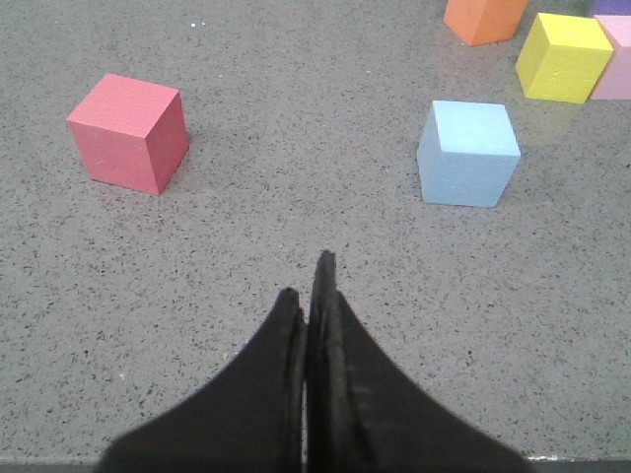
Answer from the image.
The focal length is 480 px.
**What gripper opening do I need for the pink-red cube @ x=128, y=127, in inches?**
4in

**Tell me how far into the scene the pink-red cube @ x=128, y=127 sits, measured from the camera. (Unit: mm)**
345mm

